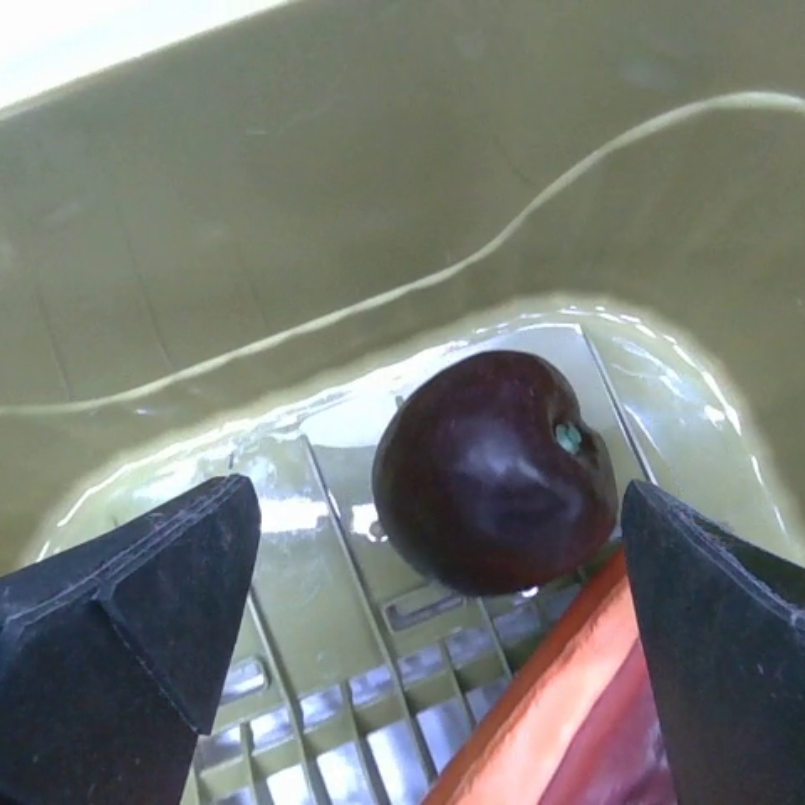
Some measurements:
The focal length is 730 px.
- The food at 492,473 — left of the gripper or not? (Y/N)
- N
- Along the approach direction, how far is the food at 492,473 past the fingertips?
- 1.4 cm
